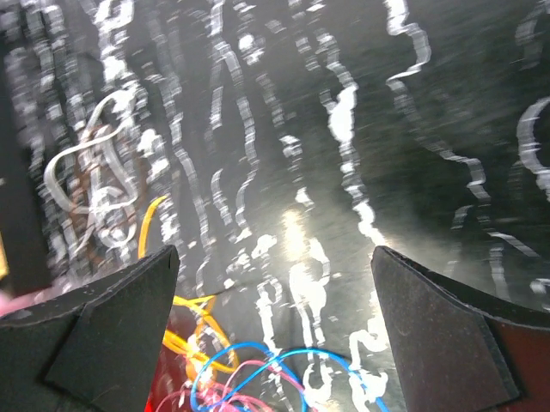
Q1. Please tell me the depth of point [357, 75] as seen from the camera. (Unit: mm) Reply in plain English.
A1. The depth of point [357, 75] is 171 mm.

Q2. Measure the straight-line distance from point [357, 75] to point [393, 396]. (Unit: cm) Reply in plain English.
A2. The straight-line distance between point [357, 75] and point [393, 396] is 17.8 cm.

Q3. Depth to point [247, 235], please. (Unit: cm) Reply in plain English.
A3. Along the camera's viewing axis, point [247, 235] is 24.1 cm out.

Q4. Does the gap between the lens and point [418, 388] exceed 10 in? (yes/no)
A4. no

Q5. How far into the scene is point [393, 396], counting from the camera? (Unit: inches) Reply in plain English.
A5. Point [393, 396] is at a depth of 7.5 in.

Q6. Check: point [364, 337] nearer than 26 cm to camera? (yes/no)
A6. yes

